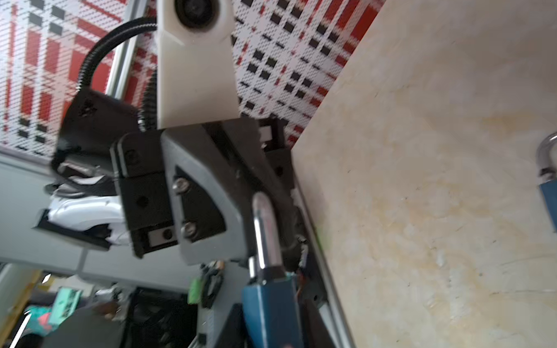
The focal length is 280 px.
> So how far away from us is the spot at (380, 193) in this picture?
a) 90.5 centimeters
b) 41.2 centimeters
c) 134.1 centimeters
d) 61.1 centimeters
b) 41.2 centimeters
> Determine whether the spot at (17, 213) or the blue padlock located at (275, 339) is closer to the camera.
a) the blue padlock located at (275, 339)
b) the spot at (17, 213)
a) the blue padlock located at (275, 339)
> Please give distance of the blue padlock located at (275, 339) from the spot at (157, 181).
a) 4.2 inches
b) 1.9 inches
a) 4.2 inches
